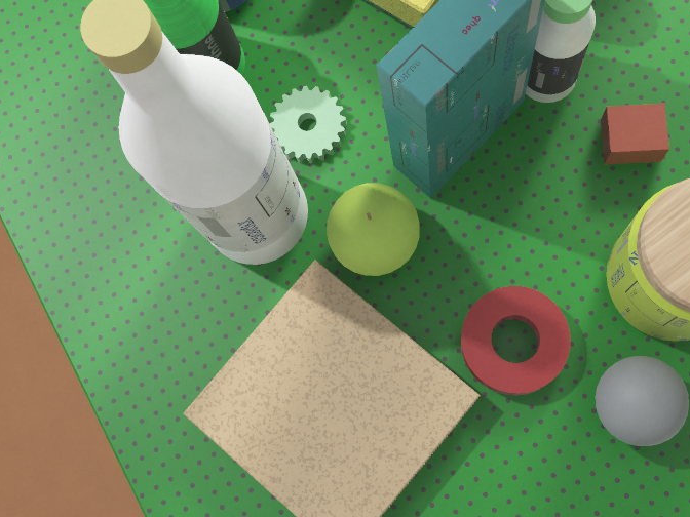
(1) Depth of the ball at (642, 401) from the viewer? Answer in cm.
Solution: Around 57.8 cm.
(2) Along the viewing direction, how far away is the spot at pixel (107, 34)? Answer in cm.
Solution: Around 39.5 cm.
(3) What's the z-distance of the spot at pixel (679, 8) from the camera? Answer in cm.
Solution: Around 68.8 cm.
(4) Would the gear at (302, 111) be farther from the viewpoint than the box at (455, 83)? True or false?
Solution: True.
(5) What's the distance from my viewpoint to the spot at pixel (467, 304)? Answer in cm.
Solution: Around 65.8 cm.
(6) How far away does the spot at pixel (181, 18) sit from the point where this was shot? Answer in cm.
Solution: Around 60.3 cm.
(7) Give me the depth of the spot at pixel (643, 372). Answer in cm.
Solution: Around 58.5 cm.
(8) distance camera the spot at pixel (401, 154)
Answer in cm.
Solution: Around 63.5 cm.
